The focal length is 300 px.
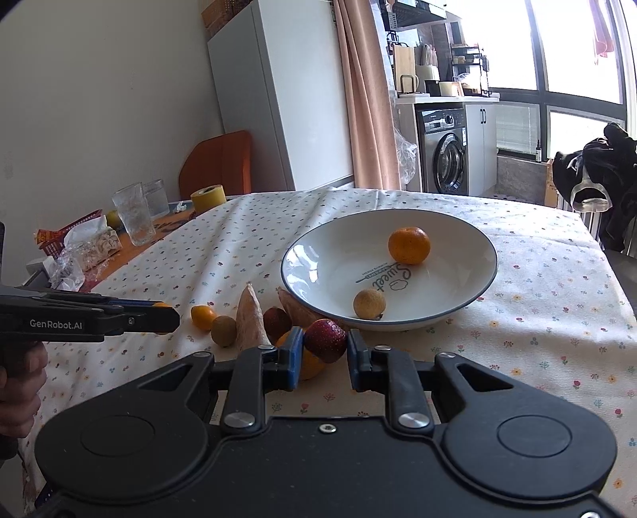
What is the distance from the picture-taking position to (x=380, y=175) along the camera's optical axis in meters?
1.32

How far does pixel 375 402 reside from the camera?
0.601ft

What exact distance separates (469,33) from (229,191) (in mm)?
2673

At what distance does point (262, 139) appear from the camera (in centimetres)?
114.6

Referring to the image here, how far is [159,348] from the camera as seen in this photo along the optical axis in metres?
0.26

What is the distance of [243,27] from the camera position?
2.914ft

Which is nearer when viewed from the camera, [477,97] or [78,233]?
[78,233]

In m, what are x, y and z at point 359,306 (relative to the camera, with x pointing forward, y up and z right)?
(0.240, -0.036, 0.026)

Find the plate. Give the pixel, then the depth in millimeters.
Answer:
[470,297], 214 millimeters

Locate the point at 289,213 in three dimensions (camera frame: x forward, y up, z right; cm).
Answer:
(53.0, 8.9, -6.9)

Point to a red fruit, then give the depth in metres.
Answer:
(325, 340), 0.124 metres

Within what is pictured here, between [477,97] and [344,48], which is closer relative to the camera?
[344,48]

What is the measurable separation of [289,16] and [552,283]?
1.23 m

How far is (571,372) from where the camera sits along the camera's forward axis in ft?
0.51

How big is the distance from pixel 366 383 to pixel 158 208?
81.7 cm

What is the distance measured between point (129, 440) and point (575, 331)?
0.929ft

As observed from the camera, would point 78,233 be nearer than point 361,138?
Yes

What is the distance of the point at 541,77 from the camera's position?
164.8cm

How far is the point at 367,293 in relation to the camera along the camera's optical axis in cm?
24.2
